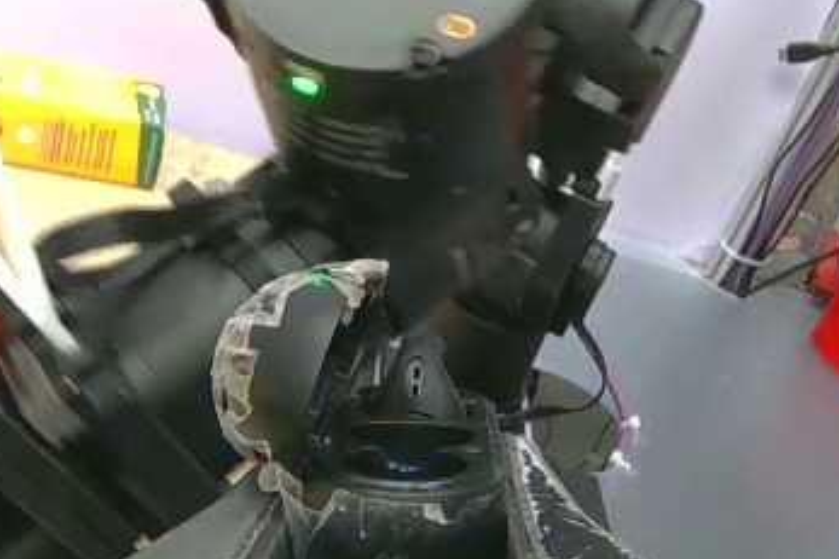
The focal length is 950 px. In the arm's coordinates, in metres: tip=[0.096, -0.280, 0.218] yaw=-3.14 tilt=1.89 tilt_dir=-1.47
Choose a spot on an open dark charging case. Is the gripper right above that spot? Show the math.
Open dark charging case: pixel (395, 463)
Going straight down, the gripper lands: below the image
Error right in the image: about -0.007 m
Error up in the image: about -0.028 m (measured in the arm's xy plane; from this camera angle, the point appears above the landing spot)
Image right, in the arm's axes = (cos(yaw), sin(yaw)) = (cos(-3.14), sin(-3.14)) = (-1.000, -0.002)
Image up, in the arm's axes = (-sin(yaw), cos(yaw)) = (0.002, -1.000)
Move = error right * image right + error up * image up = -0.007 * (-1.000, -0.002) + (-0.028) * (0.002, -1.000) = (0.007, 0.028) m
New position = tip + move = (0.096, -0.280) + (0.007, 0.028) = (0.103, -0.252) m
Distance to move = sqrt(0.007^2 + 0.028^2) = 0.029 m
Lined up (within 0.02 m)? 0.029 >= 0.02, so no
